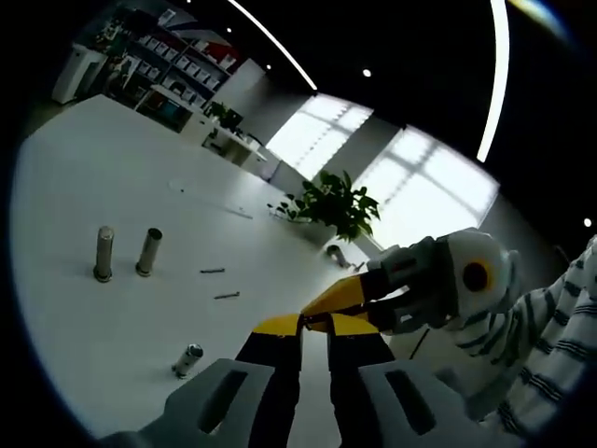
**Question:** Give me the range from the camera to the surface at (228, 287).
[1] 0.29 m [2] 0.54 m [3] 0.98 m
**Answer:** 1

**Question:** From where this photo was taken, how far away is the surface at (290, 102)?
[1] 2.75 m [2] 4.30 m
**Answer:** 2

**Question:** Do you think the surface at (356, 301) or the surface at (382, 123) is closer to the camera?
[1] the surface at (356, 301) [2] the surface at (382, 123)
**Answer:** 1

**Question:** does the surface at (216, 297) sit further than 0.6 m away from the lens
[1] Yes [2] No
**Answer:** 2

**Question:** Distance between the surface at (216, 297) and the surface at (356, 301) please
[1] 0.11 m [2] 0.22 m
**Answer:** 2

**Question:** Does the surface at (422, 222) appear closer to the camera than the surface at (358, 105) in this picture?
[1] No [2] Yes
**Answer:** 2

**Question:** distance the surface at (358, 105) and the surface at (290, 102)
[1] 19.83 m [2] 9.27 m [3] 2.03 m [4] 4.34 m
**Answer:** 3

